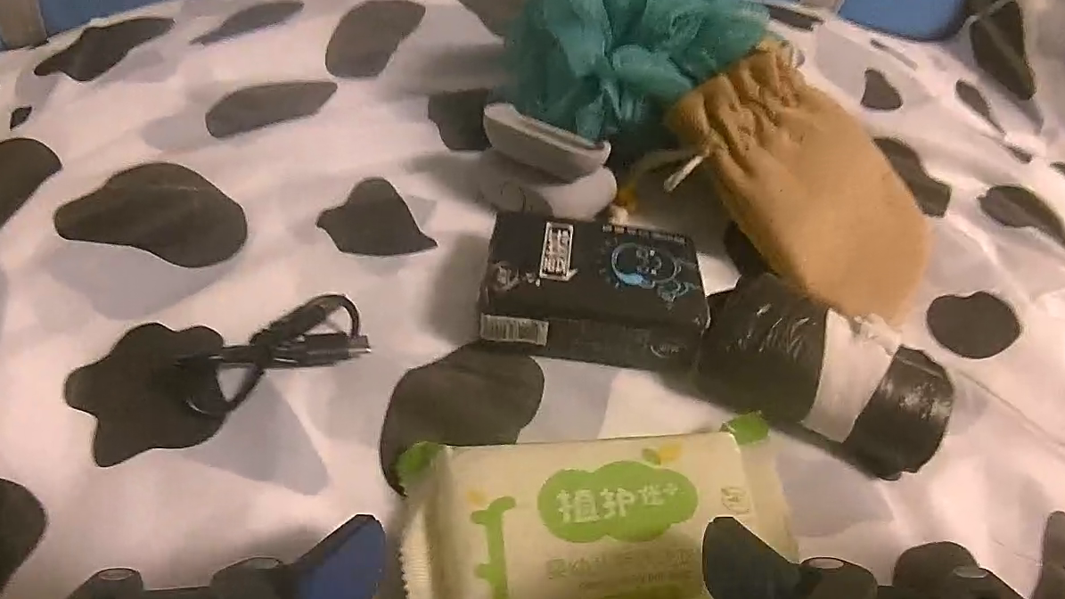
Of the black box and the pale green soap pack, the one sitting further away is the black box.
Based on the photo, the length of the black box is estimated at 0.071 m.
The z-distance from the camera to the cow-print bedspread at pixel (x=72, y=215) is 0.213 m.
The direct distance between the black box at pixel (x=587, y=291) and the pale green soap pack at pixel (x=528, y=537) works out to 0.082 m.
